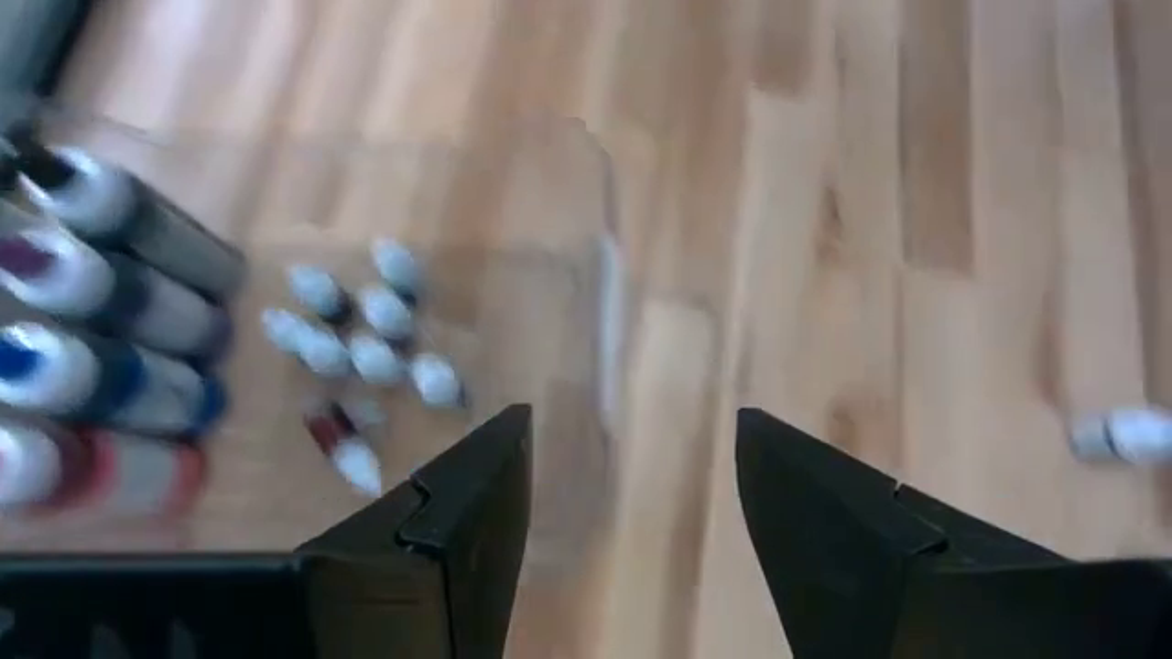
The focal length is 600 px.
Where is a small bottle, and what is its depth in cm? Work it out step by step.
Pixel: (96, 290)
Endpoints: (98, 330), (127, 257)
Size in pixels = sqrt((127 - 98)^2 + (330 - 257)^2) = 79 px
True size: about 3.1 cm
Distance = focal length * true size / size in pixels = 600 * 3.1 / 79 = 23.5 cm
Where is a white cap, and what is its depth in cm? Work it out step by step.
Pixel: (30, 454)
Endpoints: (31, 427), (31, 502)
Size in pixels = 502 - 427 = 75 px
True size: about 2.6 cm
Distance = focal length * true size / size in pixels = 600 * 2.6 / 75 = 20.8 cm
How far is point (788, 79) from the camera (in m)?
0.358
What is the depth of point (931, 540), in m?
0.062
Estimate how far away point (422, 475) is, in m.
0.076
